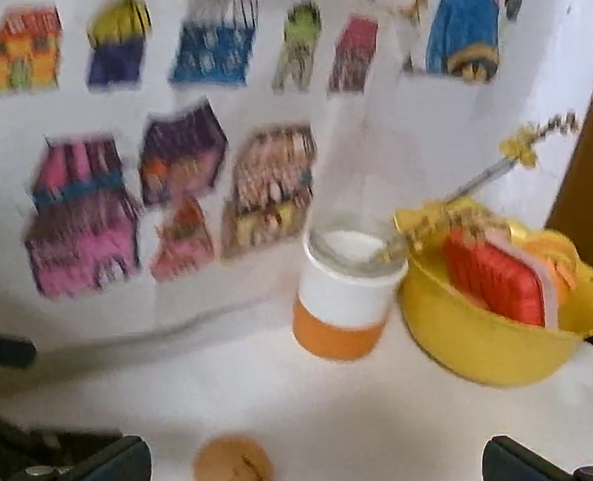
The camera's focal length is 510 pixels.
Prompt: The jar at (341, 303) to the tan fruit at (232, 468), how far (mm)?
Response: Somewhere around 159 mm.

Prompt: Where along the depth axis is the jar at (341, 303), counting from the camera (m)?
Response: 0.39 m or so.

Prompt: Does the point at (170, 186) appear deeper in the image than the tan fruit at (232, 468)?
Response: Yes.

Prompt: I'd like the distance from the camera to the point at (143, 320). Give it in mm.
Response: Its depth is about 358 mm.

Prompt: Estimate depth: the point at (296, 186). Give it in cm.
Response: Roughly 39 cm.

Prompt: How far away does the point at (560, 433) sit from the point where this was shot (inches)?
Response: 15 in, roughly.

